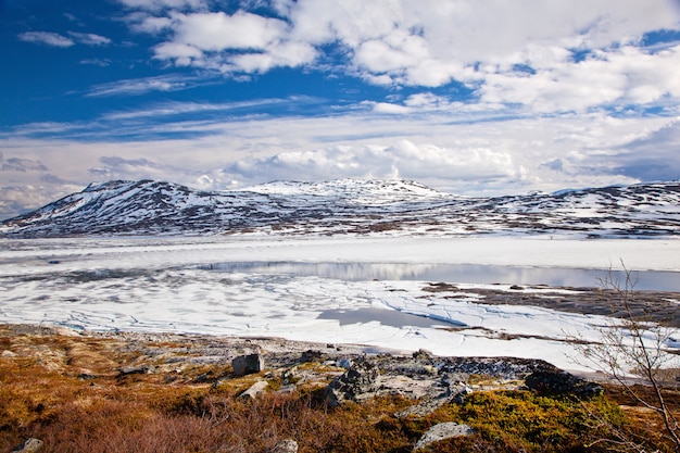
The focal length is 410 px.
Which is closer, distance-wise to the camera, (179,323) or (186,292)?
(179,323)

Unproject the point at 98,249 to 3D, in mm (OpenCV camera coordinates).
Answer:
(-45542, 4298, 78062)

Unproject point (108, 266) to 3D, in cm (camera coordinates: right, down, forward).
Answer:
(-2869, 497, 5125)

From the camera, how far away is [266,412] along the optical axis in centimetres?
901

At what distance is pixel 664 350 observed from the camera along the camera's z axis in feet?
50.0

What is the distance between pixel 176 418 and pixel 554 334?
710 inches

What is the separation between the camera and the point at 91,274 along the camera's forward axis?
44.8 meters

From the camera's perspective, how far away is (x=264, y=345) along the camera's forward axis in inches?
759

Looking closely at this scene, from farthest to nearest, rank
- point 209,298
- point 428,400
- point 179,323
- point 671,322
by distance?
point 209,298, point 179,323, point 671,322, point 428,400

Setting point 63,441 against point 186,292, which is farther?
point 186,292

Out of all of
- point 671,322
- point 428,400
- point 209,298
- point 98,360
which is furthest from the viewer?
point 209,298

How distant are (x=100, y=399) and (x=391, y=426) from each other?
736 cm

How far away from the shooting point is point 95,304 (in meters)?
30.0

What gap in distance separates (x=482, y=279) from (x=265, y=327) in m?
22.4

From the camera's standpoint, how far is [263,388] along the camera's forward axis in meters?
10.8

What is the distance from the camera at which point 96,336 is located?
21.7m

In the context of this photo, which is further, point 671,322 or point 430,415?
point 671,322

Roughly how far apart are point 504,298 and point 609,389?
18177mm

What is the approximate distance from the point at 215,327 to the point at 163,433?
55.6 ft

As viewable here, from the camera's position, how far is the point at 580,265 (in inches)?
1736

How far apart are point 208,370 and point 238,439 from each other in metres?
7.14

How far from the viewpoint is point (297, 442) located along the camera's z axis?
25.0ft

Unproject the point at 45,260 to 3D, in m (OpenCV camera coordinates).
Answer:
(-42.98, 4.91, 60.38)
